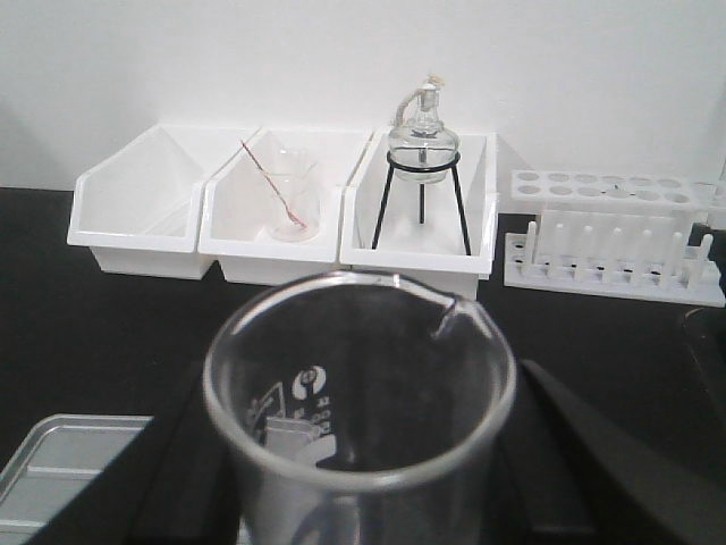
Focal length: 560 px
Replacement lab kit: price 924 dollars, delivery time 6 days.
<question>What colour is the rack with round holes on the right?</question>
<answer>White</answer>
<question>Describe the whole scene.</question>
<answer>A large clear vessel with white markings stands in the foreground on a dark tabletop, with a shallow grey tray to its left. Behind it are three white bins, one with a small beaker holding a thin red stick and one with a spirit lamp on a three-legged black stand. A rack with holes stands to the right, against a plain pale wall.</answer>
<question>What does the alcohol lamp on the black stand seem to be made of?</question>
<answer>Clear glass</answer>
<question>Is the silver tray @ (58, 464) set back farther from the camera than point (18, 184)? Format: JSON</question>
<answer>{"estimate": false}</answer>
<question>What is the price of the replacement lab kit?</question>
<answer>924 dollars</answer>
